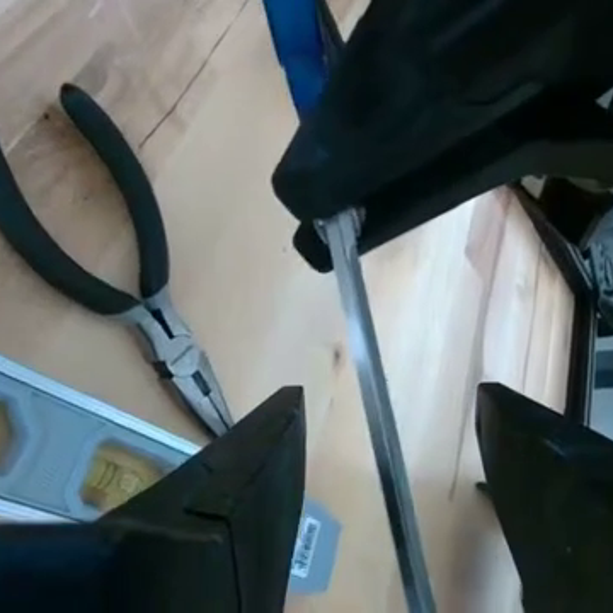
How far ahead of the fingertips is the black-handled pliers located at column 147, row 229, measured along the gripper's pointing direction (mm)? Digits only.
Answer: 106
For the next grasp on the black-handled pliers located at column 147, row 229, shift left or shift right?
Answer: left
